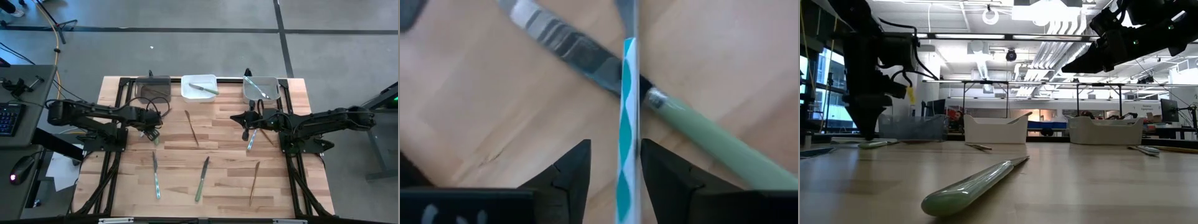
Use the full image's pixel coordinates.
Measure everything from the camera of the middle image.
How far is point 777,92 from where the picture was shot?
0.336 feet

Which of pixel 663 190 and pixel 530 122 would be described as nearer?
pixel 663 190

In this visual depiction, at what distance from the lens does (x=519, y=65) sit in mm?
120

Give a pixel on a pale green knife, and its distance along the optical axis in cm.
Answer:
(691, 124), 10.9 cm

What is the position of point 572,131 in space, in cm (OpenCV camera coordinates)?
(-1.7, 1.0, 12.2)

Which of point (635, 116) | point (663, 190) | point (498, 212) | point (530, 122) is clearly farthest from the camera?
point (530, 122)

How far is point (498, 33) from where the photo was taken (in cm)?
11.9

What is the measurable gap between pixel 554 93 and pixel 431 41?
3.39 inches

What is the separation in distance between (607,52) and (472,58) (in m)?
0.084

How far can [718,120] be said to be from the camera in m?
0.109

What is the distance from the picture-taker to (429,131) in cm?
13.7

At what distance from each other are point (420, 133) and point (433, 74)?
0.044 m

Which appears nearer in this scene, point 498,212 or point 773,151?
point 498,212

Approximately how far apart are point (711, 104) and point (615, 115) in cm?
5.2

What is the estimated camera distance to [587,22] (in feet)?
0.362

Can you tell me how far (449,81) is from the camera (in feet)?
0.422

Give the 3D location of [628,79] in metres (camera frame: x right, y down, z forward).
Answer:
(0.014, -0.018, 0.103)

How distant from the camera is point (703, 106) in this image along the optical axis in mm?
109

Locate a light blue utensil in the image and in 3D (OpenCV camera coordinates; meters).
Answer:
(627,124), at (0.014, 0.006, 0.104)
